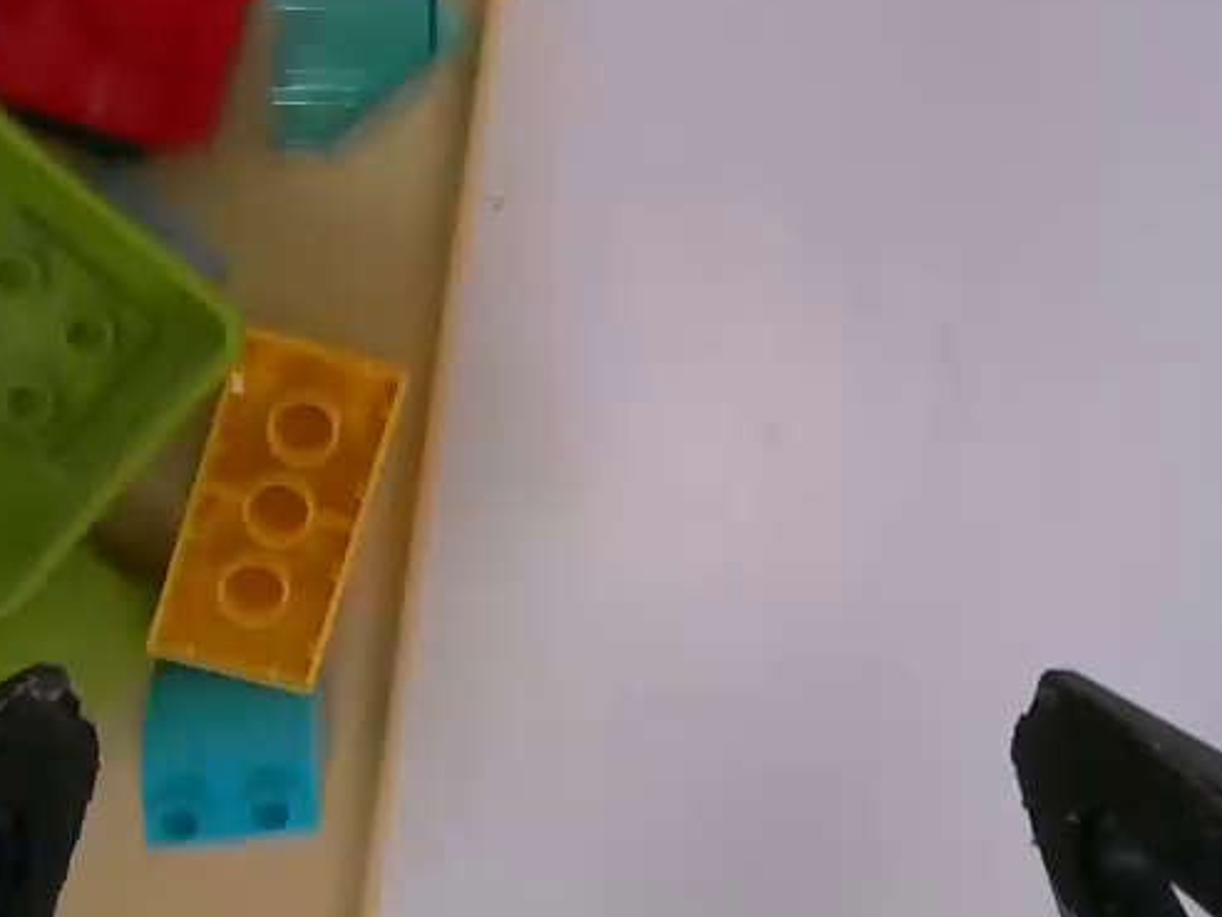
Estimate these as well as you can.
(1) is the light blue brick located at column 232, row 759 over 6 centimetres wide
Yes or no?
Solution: no
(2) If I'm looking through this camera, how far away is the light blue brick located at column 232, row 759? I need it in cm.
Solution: 18.2 centimetres
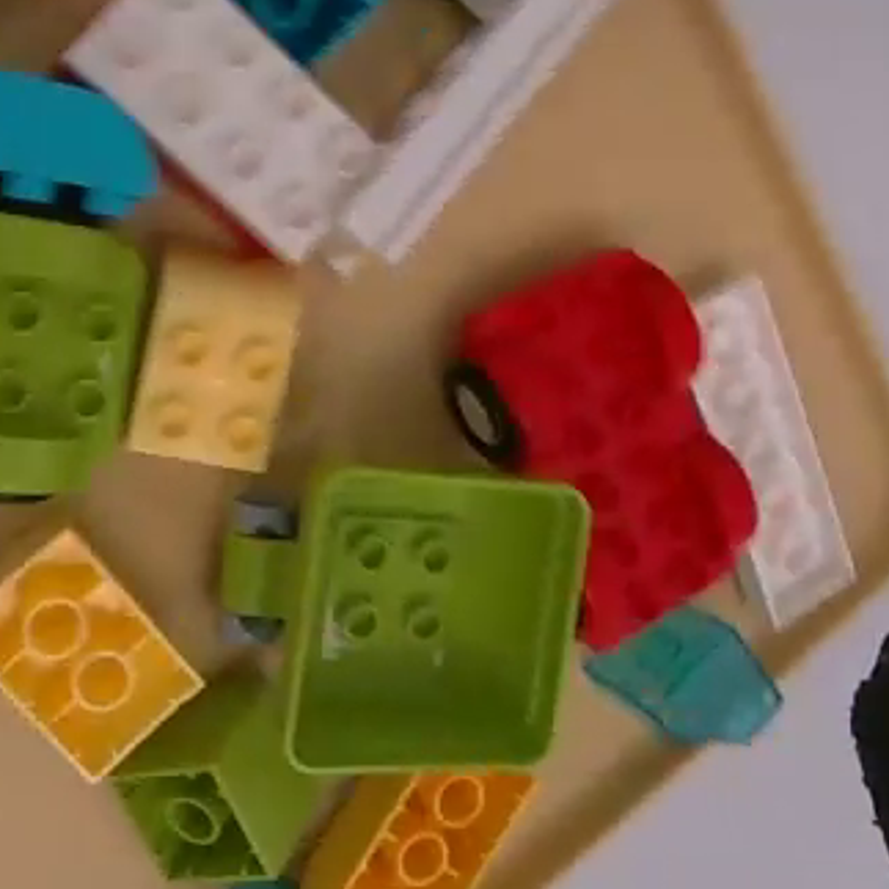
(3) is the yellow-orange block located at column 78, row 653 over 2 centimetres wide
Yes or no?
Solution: yes
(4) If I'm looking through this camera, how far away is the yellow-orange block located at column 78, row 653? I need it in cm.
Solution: 23.5 centimetres
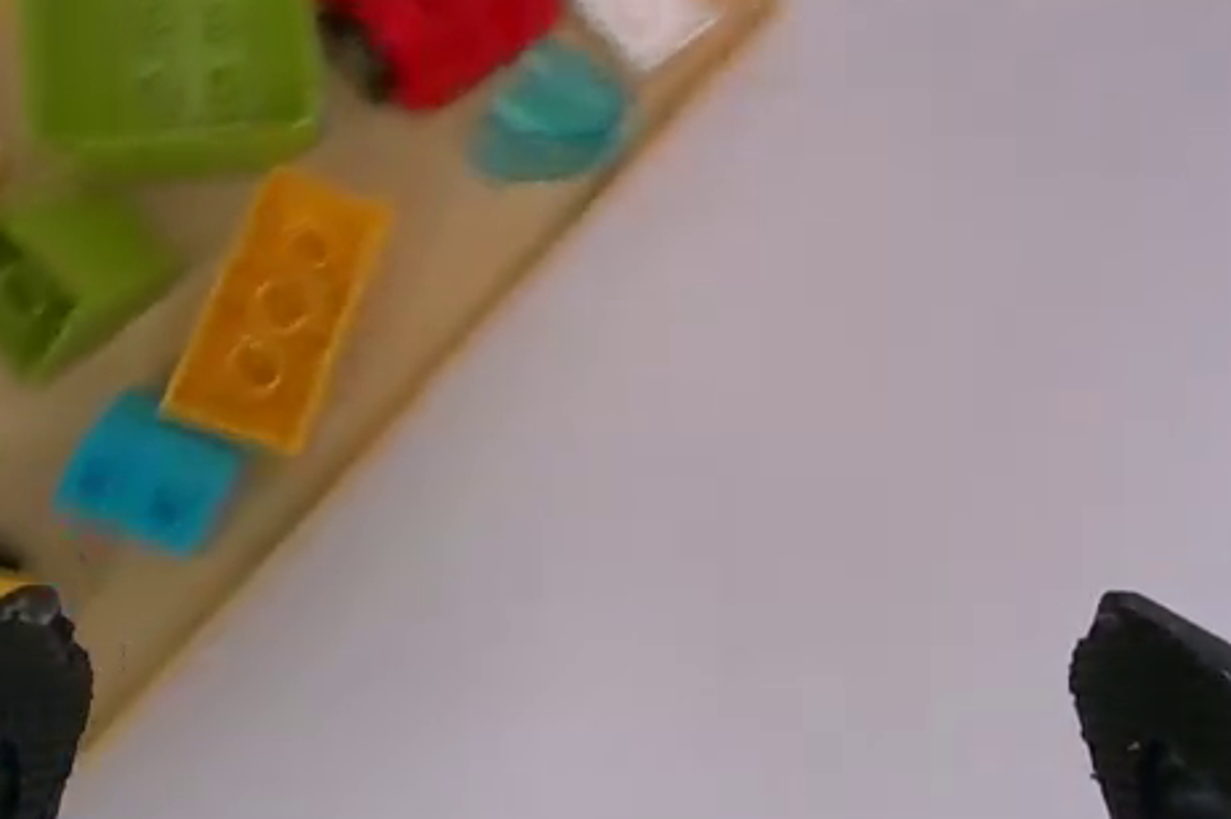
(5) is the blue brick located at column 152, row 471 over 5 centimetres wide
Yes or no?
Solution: no
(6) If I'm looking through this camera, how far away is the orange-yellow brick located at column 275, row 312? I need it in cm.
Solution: 24.8 centimetres
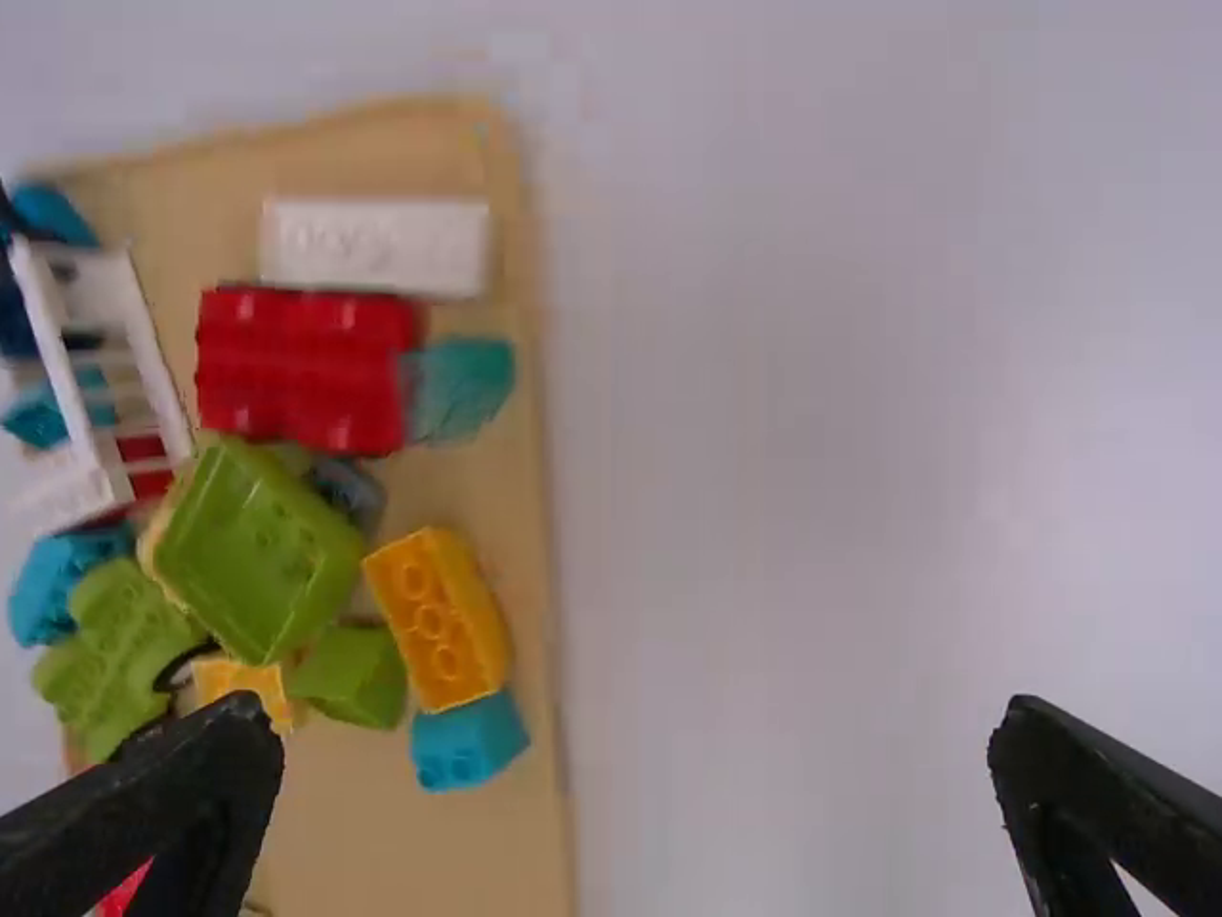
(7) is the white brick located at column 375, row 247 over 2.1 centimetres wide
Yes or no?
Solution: yes
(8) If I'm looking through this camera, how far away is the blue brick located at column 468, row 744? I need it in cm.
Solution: 26.7 centimetres
